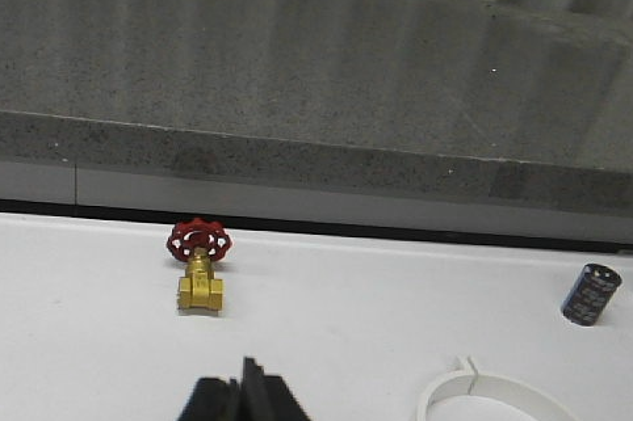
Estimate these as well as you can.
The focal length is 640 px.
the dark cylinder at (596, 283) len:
0.05 m
